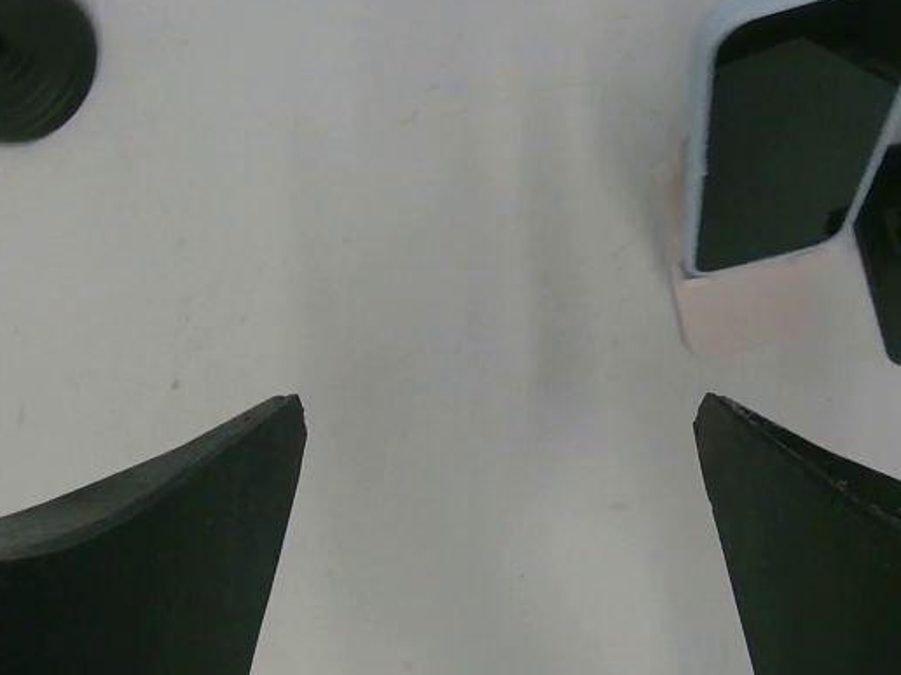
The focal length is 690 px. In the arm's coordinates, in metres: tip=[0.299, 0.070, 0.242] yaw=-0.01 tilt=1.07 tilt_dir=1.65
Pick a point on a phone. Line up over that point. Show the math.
Phone: pixel (807, 56)
Going straight down, the gripper lands at: (569, 434)
Gap right in the picture ~ 0.088 m
Gap up in the picture ~ 0.112 m
Picture right, in the arm's axes = (cos(yaw), sin(yaw)) = (cos(-0.01), sin(-0.01)) = (1.000, -0.010)
Picture up, in the arm's axes = (-sin(yaw), cos(yaw)) = (0.010, 1.000)
Move = gap right * picture right + gap up * picture up = 0.088 * (1.000, -0.010) + 0.112 * (0.010, 1.000) = (0.089, 0.111) m
Goal = tip + move = (0.299, 0.070) + (0.089, 0.111) = (0.388, 0.181) m
Distance to move = sqrt(0.089**2 + 0.111**2) = 0.142 m
Lined up to begin with (within 0.02 m)? 0.142 >= 0.02, so no
